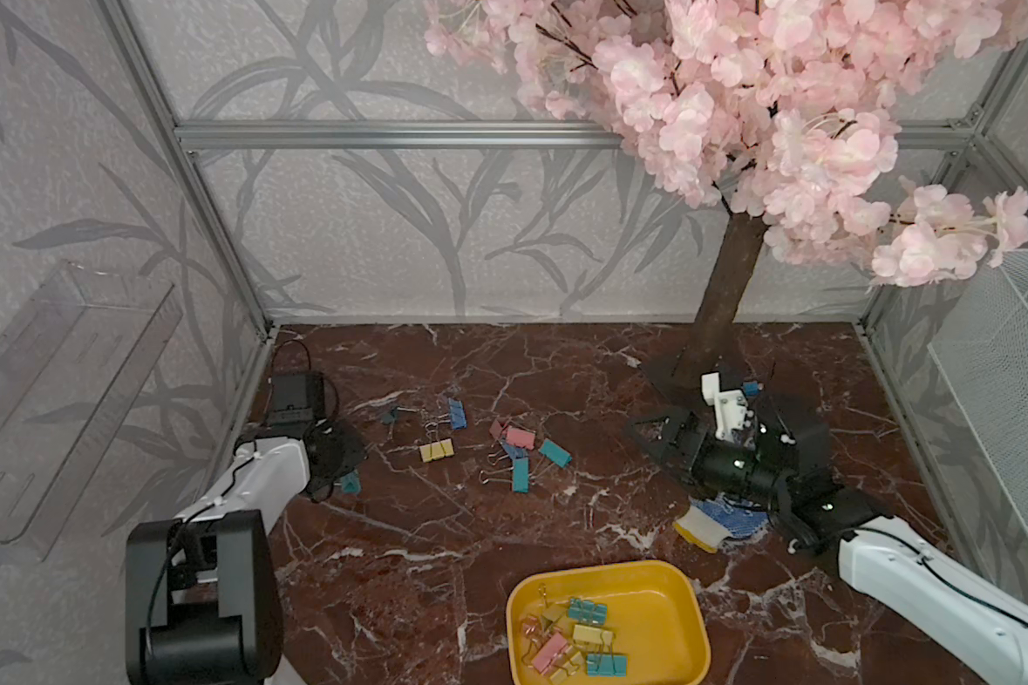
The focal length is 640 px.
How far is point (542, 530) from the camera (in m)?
0.962
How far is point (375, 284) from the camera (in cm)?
121.8
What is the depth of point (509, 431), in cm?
103.4
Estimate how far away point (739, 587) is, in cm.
90.3
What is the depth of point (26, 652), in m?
0.718
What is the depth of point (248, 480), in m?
0.572
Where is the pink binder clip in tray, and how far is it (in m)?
(555, 644), 0.824 m
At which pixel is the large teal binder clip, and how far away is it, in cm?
(548, 448), 104.3 cm
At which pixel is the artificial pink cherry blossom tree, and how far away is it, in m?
(735, 33), 0.481 m
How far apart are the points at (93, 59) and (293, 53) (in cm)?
24.2
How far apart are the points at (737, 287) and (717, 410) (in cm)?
26.9
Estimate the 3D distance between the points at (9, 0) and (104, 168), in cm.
20.1
